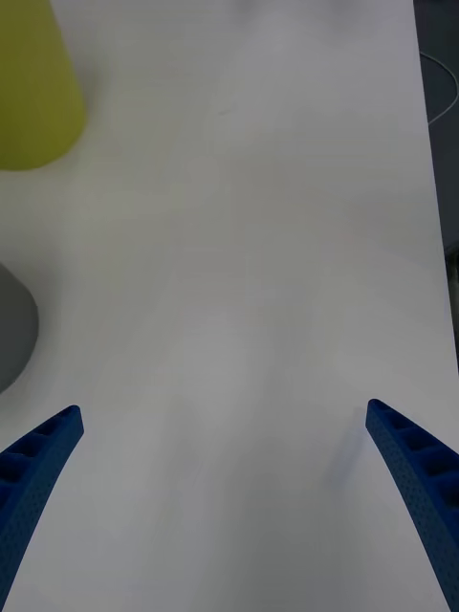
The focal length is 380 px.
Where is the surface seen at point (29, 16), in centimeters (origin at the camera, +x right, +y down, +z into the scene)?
(-17.7, -25.9, 33.1)

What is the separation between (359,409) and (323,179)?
259mm

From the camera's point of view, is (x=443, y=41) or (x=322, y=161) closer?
(x=322, y=161)

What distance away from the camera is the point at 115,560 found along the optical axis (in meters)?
0.319

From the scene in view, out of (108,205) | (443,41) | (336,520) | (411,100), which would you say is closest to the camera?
(336,520)

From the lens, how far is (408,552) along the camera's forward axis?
317 mm

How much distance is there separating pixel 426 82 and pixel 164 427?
5.851ft

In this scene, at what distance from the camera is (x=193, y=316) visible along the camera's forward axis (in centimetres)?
38.6

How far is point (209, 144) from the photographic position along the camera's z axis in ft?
1.489

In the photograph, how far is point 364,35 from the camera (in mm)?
503

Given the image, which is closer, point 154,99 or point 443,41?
point 154,99

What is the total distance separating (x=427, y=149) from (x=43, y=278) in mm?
466

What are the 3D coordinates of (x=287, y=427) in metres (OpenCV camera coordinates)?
(0.055, 0.112, 0.351)

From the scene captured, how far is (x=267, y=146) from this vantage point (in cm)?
45.1

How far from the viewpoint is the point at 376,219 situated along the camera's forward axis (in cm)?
41.7

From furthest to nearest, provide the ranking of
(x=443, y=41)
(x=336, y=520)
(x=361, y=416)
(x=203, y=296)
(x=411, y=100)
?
(x=443, y=41) → (x=411, y=100) → (x=203, y=296) → (x=361, y=416) → (x=336, y=520)

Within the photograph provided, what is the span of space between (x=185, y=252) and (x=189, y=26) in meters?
0.349

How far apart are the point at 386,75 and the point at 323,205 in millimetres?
217

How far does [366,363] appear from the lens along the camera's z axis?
367mm

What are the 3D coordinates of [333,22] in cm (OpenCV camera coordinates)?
(14.4, -39.3, 51.2)

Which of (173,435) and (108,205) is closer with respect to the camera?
(173,435)

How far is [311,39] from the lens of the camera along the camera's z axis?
50.4cm

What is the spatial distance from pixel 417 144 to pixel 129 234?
0.356 metres
